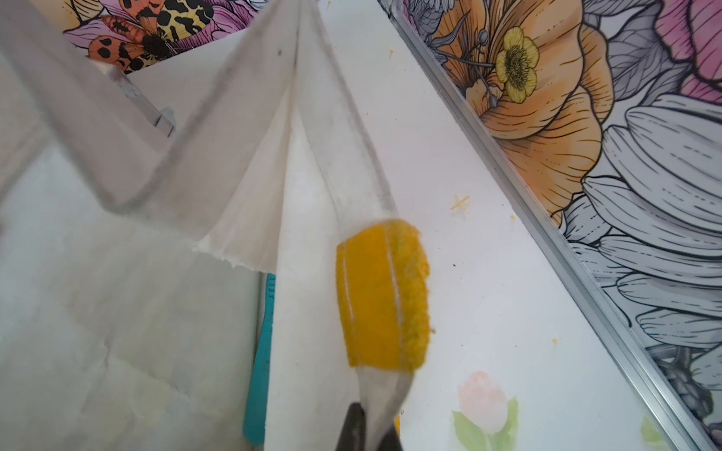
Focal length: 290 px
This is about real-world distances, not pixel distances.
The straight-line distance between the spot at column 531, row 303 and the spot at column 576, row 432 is 10.5 centimetres.
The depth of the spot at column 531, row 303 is 27.3 centimetres.
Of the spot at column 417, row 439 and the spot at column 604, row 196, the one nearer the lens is the spot at column 417, row 439.
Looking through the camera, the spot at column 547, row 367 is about 25.2 centimetres away.
